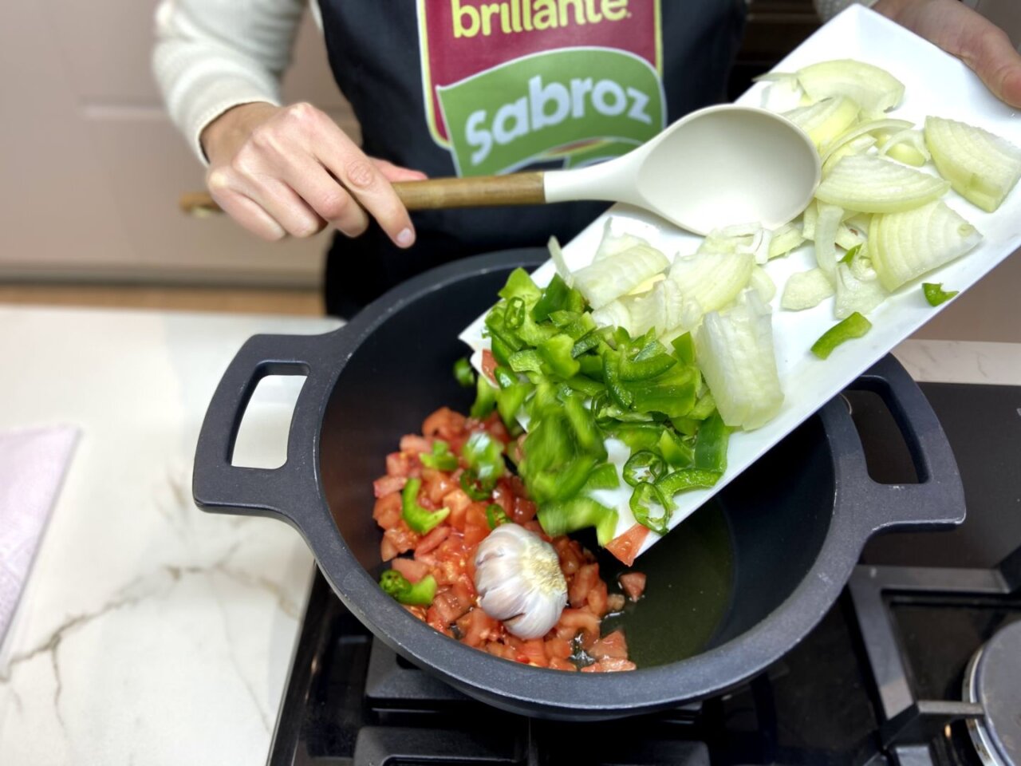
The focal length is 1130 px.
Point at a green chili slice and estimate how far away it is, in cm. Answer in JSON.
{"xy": [684, 483], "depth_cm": 51.7}
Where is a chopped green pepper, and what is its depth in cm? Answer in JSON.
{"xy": [579, 518], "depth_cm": 53.0}
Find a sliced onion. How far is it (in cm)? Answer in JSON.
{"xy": [740, 361], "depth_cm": 50.1}
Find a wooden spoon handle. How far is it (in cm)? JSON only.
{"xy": [434, 193], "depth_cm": 54.6}
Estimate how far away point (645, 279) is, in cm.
55.2
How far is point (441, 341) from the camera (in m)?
0.608
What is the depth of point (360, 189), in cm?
54.2
